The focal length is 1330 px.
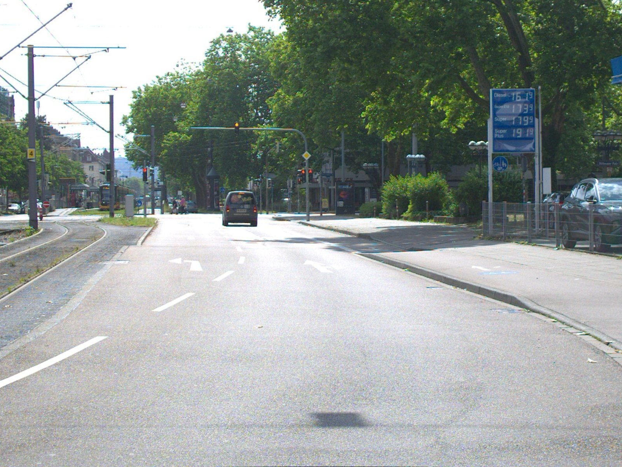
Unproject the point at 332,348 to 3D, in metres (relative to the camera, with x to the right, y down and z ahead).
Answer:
(0.21, 1.13, 13.21)

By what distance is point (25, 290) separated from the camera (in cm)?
2085

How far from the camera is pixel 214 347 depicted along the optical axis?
43.8ft

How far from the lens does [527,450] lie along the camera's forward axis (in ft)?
27.1

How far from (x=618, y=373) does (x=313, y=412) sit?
3.54 m

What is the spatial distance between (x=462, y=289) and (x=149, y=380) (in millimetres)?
11843

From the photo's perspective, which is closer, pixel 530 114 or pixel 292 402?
pixel 292 402

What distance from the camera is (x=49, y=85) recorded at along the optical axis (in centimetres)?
5386

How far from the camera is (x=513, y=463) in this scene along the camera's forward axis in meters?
7.85

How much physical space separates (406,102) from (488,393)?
53614 mm

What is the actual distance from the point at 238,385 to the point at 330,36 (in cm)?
4336

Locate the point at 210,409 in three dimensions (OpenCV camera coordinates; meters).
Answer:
(-0.72, 1.26, 9.62)

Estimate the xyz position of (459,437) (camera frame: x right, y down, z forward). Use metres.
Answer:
(0.95, 1.30, 8.54)

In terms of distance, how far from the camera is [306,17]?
57392 mm

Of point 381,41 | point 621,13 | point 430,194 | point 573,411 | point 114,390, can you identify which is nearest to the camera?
point 573,411

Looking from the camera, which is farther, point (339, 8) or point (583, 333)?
point (339, 8)

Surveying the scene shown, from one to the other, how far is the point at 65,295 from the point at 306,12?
116 ft

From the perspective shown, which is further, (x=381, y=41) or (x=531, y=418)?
(x=381, y=41)

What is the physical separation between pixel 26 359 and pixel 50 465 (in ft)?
15.7

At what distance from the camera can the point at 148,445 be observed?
8301 millimetres

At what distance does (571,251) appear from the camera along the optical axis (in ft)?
94.8

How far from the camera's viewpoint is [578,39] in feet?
168

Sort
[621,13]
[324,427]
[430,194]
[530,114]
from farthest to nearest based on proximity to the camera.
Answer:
[430,194]
[621,13]
[530,114]
[324,427]
